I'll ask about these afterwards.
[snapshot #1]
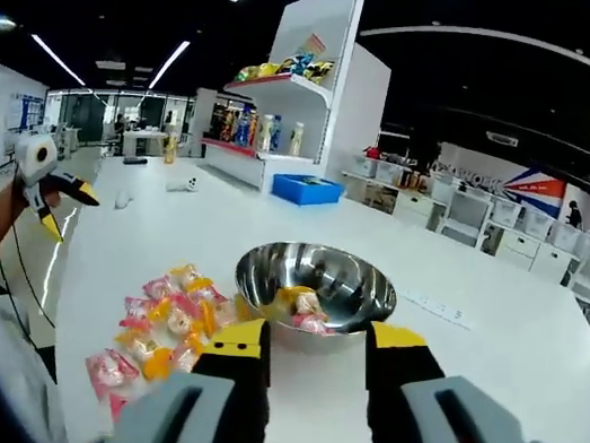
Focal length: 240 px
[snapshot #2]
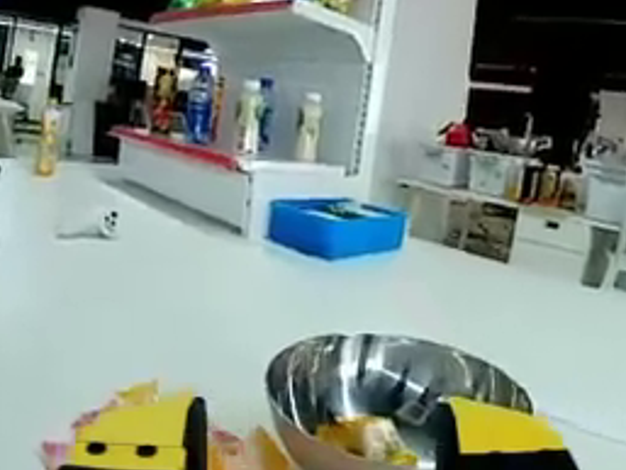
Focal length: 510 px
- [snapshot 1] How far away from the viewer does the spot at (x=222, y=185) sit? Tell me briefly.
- That's 103.2 centimeters.
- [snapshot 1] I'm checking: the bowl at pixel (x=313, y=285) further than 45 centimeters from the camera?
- no
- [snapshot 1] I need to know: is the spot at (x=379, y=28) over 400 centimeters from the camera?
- no
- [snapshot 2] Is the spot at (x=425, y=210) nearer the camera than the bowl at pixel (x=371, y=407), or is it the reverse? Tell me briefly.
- The closer one is the bowl at pixel (x=371, y=407).
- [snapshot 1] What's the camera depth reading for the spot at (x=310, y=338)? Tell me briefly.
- Estimated at 20.2 centimeters.
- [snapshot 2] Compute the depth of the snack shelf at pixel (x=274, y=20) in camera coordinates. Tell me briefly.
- The snack shelf at pixel (x=274, y=20) sits about 115.1 centimeters away.
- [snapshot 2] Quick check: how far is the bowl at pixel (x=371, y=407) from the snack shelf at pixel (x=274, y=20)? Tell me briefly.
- My estimate is 99.1 centimeters.
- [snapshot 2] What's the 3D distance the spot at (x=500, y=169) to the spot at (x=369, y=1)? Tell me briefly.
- It's about 163.0 centimeters.
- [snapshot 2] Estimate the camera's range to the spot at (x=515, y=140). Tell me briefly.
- Its depth is about 266.9 centimeters.
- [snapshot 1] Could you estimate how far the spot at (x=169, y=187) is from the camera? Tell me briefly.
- Close to 82.2 centimeters.
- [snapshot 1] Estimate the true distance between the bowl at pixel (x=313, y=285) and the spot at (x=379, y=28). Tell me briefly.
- Best guess: 331.5 centimeters.
